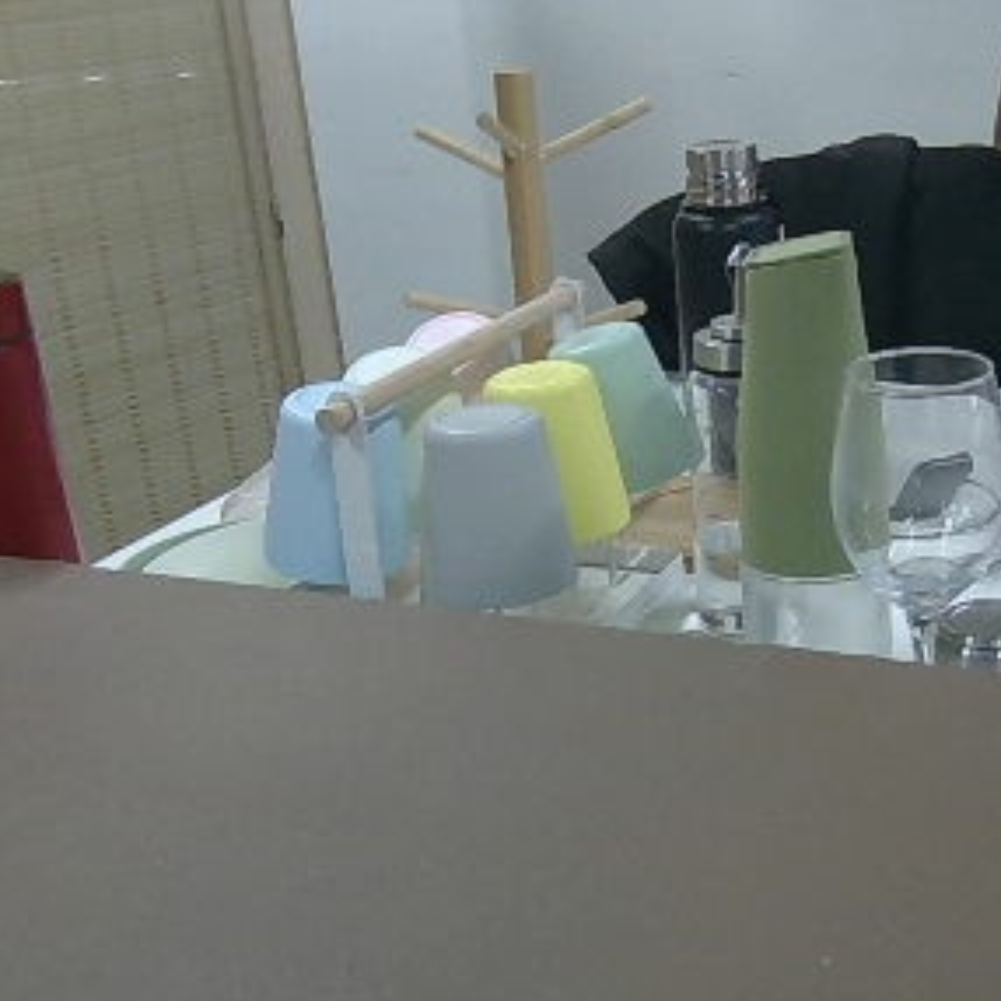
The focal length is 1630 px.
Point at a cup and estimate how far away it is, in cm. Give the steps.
Location: (491, 519)
Edges: (421, 505), (561, 505)
Apparent size = 561 - 421 = 140 px
Actual size: about 6.4 cm
Distance = focal length * actual size / apparent size = 1630 * 6.4 / 140 = 74.5 cm
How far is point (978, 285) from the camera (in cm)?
136.6
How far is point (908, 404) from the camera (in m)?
0.647
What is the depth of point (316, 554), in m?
0.788
